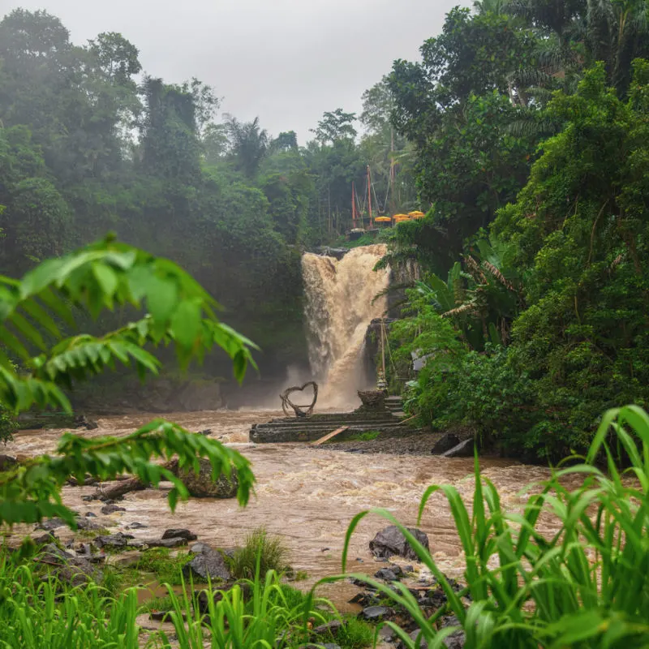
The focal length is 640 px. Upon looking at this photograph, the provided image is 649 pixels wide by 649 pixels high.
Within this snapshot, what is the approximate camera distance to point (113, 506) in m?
7.88

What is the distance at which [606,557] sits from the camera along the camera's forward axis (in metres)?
1.55

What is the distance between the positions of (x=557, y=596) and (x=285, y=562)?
3.88 m

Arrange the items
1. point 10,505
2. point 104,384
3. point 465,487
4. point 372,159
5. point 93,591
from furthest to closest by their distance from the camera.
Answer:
point 372,159, point 104,384, point 465,487, point 93,591, point 10,505

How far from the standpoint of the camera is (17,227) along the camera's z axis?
26391 mm

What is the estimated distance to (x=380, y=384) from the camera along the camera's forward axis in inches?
815

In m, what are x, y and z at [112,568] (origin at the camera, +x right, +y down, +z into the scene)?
(-1.55, 1.78, 4.66)

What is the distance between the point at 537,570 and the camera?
1.47 m

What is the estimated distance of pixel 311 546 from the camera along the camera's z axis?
20.2 ft

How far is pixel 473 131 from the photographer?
21.4 meters

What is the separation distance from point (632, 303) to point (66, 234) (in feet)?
80.0

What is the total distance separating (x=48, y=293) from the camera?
1215 millimetres

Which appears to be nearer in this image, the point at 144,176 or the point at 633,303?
the point at 633,303

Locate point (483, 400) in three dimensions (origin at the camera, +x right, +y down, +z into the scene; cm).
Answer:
(280, 134, 1130)

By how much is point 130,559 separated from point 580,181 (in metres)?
8.51

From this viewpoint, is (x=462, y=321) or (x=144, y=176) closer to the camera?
(x=462, y=321)

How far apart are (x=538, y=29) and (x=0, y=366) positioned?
30.7m

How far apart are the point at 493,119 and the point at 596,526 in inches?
837

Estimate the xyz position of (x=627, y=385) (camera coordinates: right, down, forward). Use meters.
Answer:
(4.41, 0.89, 9.30)

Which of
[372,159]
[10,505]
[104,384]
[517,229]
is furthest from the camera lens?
[372,159]

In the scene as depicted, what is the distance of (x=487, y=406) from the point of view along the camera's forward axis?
443 inches

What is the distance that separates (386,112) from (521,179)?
34.7m

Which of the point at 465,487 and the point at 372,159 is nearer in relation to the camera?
the point at 465,487
